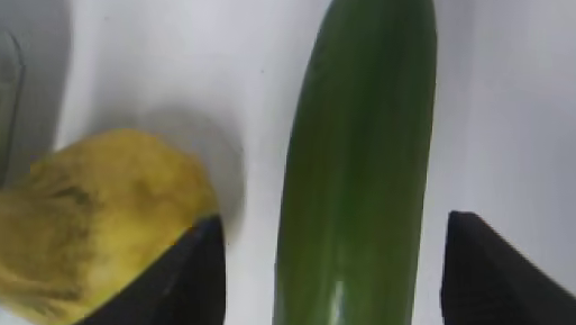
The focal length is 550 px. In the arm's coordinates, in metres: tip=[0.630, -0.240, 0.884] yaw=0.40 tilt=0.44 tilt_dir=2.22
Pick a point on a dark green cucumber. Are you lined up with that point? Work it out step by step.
Dark green cucumber: pixel (356, 166)
Where the gripper would land: (348, 217)
Error right in the picture ≈ 0.003 m
Error up in the picture ≈ 0.015 m
Picture right, in the arm's axes = (cos(yaw), sin(yaw)) = (cos(0.40), sin(0.40)) = (0.921, 0.389)
Picture up, in the arm's axes = (-sin(yaw), cos(yaw)) = (-0.389, 0.921)
Move = error right · picture right + error up · picture up = 0.003 · (0.921, 0.389) + 0.015 · (-0.389, 0.921) = (-0.003, 0.015) m
Goal = tip + move = (0.630, -0.240) + (-0.003, 0.015) = (0.627, -0.225) m
Length of the move = √((-0.003)² + 0.015²) = 0.015 m
Lined up (within 0.02 m)? 0.015 < 0.02, so yes
